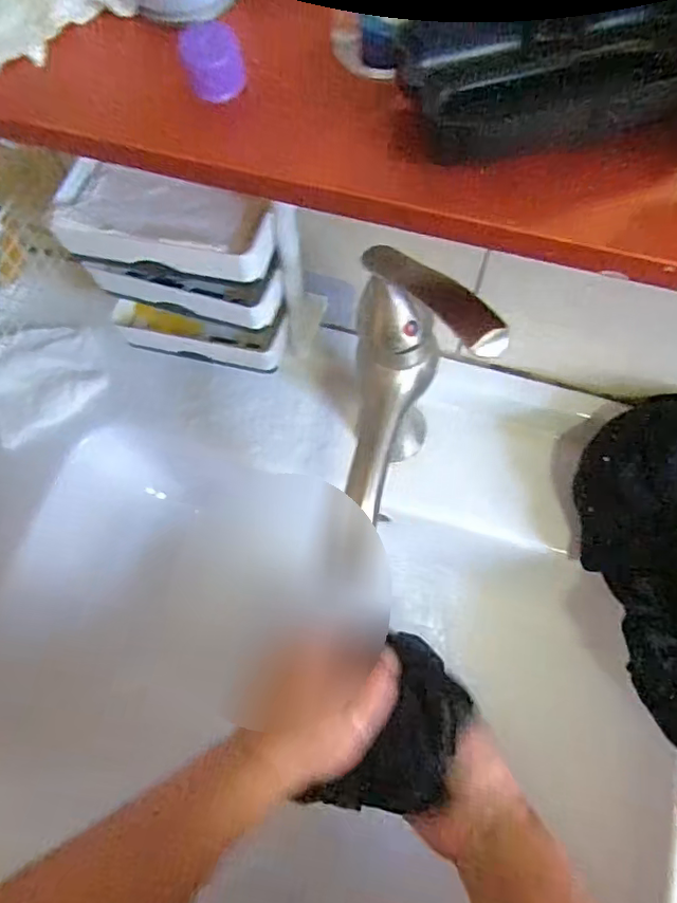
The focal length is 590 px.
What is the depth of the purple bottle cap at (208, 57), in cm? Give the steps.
Endpoints: (213, 21), (213, 104)
Actual size: about 2.9 cm
Size in pixels = 104 - 21 = 83 px
Distance = focal length * actual size / size in pixels = 590 * 2.9 / 83 = 20.6 cm
